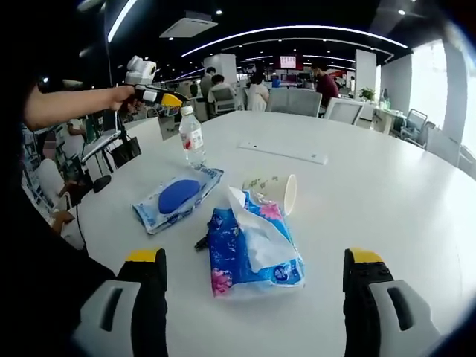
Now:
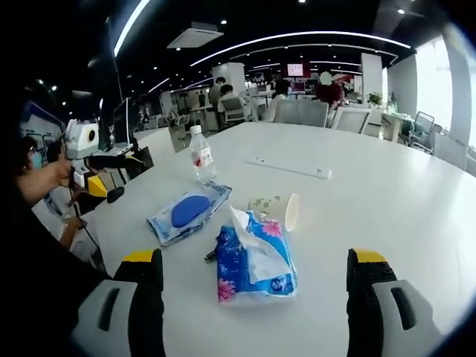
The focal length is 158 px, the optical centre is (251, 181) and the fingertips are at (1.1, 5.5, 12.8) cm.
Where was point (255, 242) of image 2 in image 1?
[255, 223]
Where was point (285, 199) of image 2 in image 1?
[283, 179]
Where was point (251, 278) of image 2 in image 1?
[252, 265]
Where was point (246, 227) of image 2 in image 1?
[243, 207]
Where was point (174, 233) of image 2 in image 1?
[161, 220]
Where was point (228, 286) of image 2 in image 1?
[224, 277]
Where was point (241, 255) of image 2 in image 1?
[238, 240]
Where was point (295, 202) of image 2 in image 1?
[293, 184]
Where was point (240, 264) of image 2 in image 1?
[237, 250]
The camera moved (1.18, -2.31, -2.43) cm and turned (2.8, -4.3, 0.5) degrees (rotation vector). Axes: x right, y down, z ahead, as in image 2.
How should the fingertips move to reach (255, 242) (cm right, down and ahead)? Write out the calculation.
In image 1: (255, 223)
Lens distortion: small
With the camera's turn undone = (255, 223) rotated by (-2.8, 4.3, -0.5) degrees = (267, 232)
Parallax in x = 267 − 255 = 12 px
Pixels from centre = 267 − 251 = 16 px
Depth = (focal length × move right − pixels from centre × move ahead) ÷ parallax = (158 × 1.18 − 16 × (-2.43)) ÷ 12 = (186.44 − (-38.88)) ÷ 12 = 225.32 ÷ 12 = 18.8 cm
Right of the camera ≈ 0.5 cm
Down from the camera ≈ 7.7 cm
Offset = (right, down, depth) − fingertips = (0.5, 7.7, 18.8) − (1.1, 5.5, 12.8) = (-0.6, 2.2, 6.0) cm
Between the fingers? no
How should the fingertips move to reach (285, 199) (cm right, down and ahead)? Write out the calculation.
In image 1: (283, 179)
Lens distortion: small
With the camera's turn undone = (283, 179) rotated by (-2.8, 4.3, -0.5) degrees = (296, 186)
Parallax in y = 186 − 199 = -13 px
Pixels from centre = 186 − 181 = 5 px
Depth = (focal length × move down − pixels from centre × move ahead) ÷ parallax = (158 × (-2.31) − 5 × (-2.43)) ÷ (-13) = (-364.98 − (-12.15)) ÷ (-13) = -352.83 ÷ (-13) = 27.1 cm
Right of the camera = (x − centre x) × depth ÷ focal length = (285 − 251) × 27.1 ÷ 158 = 5.8 cm
Down from the camera = (y − centre y) × depth ÷ focal length = (199 − 181) × 27.1 ÷ 158 = 3.1 cm
Offset = (right, down, depth) − fingertips = (5.8, 3.1, 27.1) − (1.1, 5.5, 12.8) = (4.7, -2.4, 14.3) cm
Between the fingers? no
